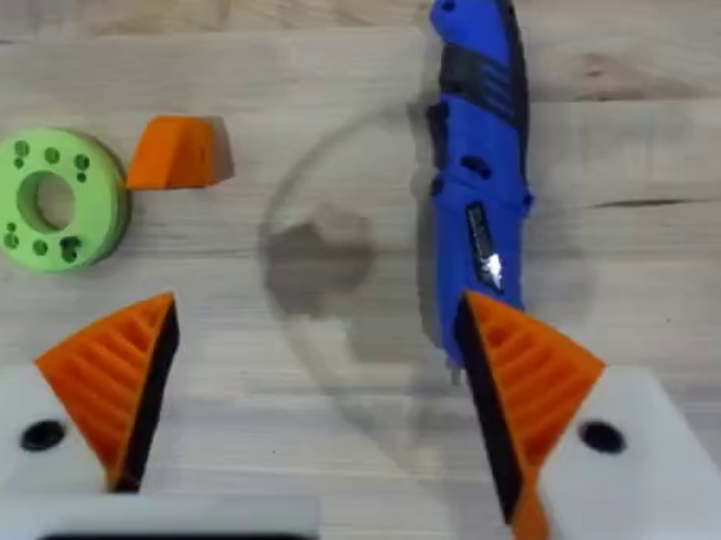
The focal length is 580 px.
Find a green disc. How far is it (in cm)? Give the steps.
Pixel: (42, 152)
Edge pixels: (31, 131), (73, 267)
Span in the image = √((73 - 31)² + (267 - 131)²) = 142 px
Actual span ≈ 8.5 cm
Distance from the camera = focal length × actual span / span in the image = 580 × 8.5 / 142 = 34.7 cm
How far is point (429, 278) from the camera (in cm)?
36.3
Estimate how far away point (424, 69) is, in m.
0.341
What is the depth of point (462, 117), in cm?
31.0
